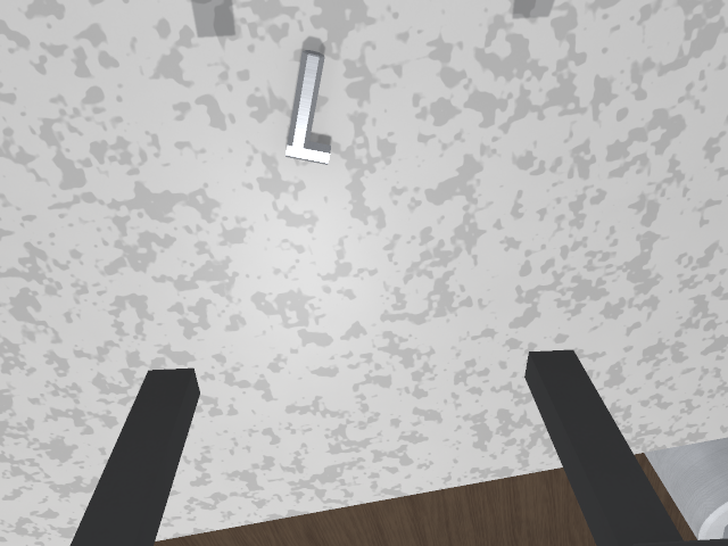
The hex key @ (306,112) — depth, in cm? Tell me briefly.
Roughly 22.0 cm from the viewpoint.

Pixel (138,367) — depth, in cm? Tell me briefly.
Roughly 29.8 cm from the viewpoint.

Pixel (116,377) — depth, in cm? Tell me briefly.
Roughly 30.1 cm from the viewpoint.

